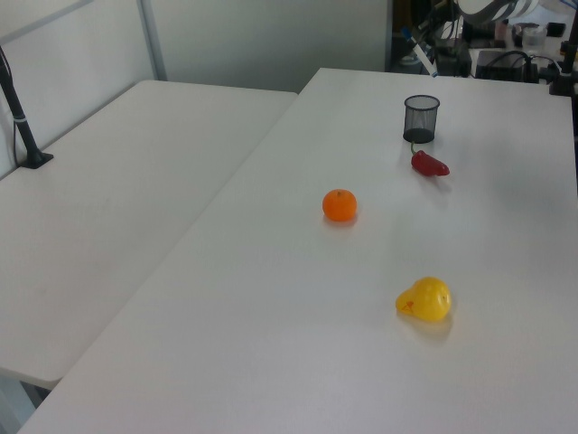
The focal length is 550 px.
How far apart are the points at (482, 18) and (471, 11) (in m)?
0.025
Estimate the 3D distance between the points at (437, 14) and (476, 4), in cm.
20.5
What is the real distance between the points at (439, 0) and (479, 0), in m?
0.202
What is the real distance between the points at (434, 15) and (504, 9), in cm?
22.5
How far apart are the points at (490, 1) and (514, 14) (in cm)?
9.5
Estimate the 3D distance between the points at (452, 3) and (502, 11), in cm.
19.2
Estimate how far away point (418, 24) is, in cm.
125.1
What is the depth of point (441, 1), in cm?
120.9
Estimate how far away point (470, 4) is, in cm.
104.0
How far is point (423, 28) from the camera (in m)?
1.254
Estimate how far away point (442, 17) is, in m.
1.229
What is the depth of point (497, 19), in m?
1.065
